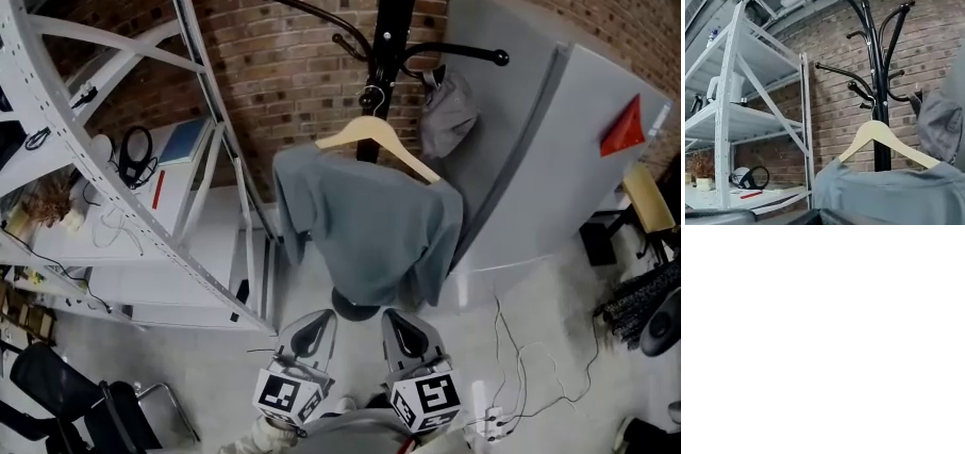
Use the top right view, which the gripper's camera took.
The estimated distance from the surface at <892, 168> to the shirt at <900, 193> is 595 mm.
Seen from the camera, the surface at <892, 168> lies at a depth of 820 mm.
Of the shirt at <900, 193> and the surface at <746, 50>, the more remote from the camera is the surface at <746, 50>.
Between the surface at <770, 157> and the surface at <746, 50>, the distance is 849 mm.
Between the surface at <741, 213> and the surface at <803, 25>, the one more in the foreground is the surface at <741, 213>.
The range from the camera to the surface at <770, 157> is 1254 mm.
